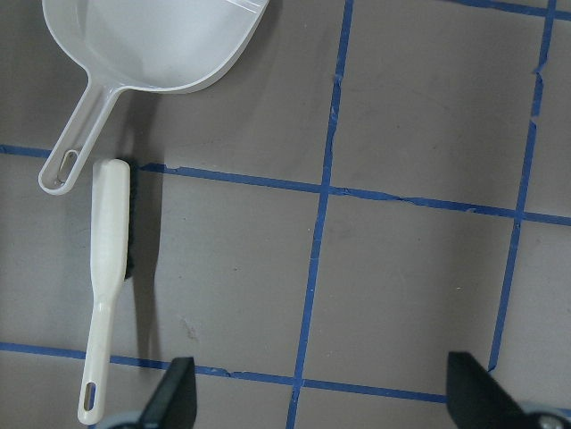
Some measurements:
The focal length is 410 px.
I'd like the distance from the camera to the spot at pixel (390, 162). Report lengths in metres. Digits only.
0.49
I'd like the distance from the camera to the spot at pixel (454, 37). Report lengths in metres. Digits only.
0.48
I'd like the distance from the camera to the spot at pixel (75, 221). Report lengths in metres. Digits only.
0.50
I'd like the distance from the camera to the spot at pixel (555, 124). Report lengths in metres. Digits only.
0.49
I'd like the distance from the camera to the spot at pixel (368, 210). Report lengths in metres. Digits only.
0.50
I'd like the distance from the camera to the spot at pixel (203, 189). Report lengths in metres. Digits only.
0.49
